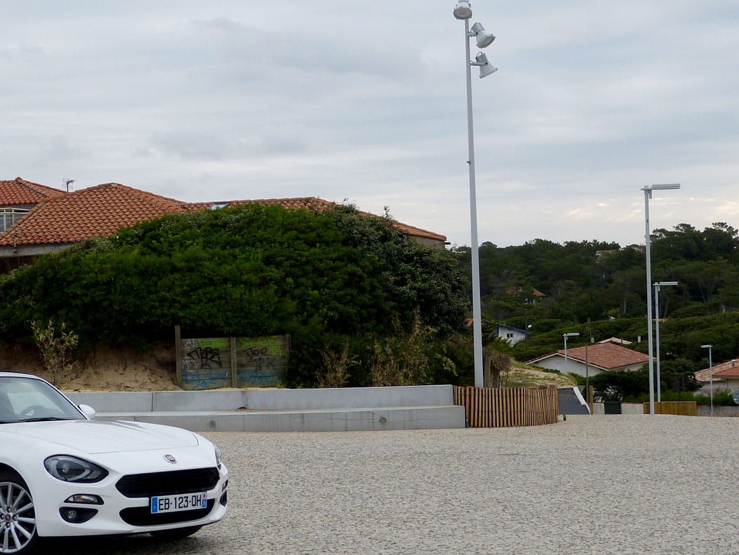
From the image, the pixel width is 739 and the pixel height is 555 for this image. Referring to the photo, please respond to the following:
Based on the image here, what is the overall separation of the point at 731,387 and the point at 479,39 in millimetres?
62606

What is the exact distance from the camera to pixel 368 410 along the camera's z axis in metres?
21.5

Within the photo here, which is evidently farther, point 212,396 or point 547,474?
point 212,396

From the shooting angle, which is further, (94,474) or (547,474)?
(547,474)

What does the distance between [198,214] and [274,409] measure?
9.46 m

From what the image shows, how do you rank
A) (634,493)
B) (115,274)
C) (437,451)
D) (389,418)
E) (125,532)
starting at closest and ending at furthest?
(125,532) → (634,493) → (437,451) → (389,418) → (115,274)

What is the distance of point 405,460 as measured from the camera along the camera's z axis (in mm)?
15197

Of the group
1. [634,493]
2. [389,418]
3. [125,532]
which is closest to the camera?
[125,532]

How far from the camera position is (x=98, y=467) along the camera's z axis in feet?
25.6

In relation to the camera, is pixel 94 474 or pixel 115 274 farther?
pixel 115 274

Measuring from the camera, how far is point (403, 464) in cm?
1462

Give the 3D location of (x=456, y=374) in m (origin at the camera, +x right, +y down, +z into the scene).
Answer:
(2.07, 2.31, 26.59)

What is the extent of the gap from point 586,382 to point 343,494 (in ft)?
155

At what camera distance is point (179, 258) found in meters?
26.3

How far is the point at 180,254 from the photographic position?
2665 cm

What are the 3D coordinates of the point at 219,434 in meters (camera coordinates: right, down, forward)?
(-2.77, 2.89, 20.28)

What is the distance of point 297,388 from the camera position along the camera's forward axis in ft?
78.2

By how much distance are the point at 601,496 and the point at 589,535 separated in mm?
2404

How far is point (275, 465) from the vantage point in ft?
47.5

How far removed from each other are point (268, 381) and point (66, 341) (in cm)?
466

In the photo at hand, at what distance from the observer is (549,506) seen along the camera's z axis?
35.3 ft

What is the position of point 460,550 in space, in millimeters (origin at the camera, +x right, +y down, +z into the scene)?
(688, 2073, 8455)

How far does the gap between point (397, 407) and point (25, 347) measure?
9.45 m
